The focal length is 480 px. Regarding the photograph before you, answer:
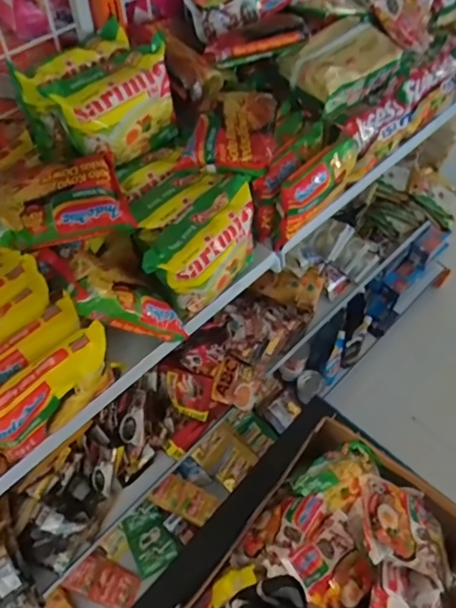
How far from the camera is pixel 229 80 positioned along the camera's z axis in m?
0.625

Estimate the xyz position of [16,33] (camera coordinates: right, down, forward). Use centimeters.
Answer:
(-25.4, -32.4, 57.8)

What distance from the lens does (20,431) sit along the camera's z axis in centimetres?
40.4

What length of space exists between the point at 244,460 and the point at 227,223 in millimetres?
825

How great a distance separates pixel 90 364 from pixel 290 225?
0.281 m

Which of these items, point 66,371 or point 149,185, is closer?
point 66,371

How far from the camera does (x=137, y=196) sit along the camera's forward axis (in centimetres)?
54.6

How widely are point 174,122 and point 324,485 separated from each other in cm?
55.3

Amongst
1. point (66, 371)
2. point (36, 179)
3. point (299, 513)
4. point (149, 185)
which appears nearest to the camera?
point (66, 371)

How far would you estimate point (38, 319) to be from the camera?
1.445ft

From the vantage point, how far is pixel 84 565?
107.5cm

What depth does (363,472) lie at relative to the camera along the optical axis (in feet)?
2.413

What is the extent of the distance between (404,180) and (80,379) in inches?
37.02

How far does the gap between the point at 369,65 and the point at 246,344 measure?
0.508 m

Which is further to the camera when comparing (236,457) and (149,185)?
(236,457)

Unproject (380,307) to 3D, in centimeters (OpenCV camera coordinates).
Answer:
(43.4, 0.9, 137.3)

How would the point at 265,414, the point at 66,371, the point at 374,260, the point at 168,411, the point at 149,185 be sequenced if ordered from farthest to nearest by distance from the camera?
the point at 265,414 → the point at 374,260 → the point at 168,411 → the point at 149,185 → the point at 66,371

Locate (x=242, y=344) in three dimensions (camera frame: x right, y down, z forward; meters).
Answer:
(0.028, 0.076, 0.909)

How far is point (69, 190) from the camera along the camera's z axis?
1.574 ft

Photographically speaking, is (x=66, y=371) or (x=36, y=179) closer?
(x=66, y=371)

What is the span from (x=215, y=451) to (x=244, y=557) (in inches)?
18.96

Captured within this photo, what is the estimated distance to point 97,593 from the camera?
3.437 ft

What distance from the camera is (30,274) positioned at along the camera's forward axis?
1.527 feet
